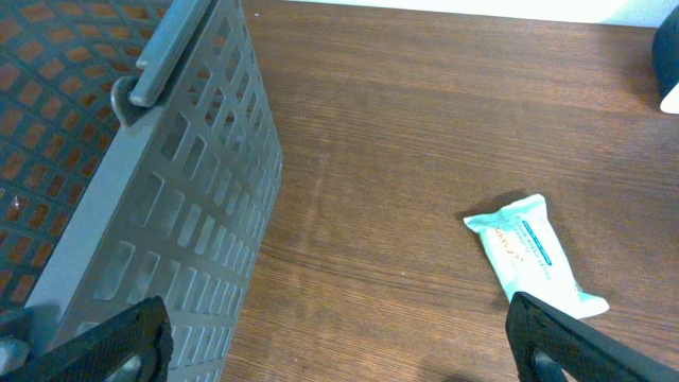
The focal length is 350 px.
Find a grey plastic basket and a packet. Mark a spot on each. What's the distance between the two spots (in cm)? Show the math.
Grey plastic basket: at (163, 235), depth ≈ 19.1 cm
Packet: at (522, 245), depth ≈ 34.0 cm
Difference in the image plane ≈ 28.0 cm
Depth difference = 34.0 − 19.1 = 14.9 cm
Distance = √(difference in the image plane² + depth difference²) = √(28.0² + 14.9²) = 31.7 cm
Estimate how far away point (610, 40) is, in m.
0.46
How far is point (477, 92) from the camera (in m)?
0.46
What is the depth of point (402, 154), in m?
0.43
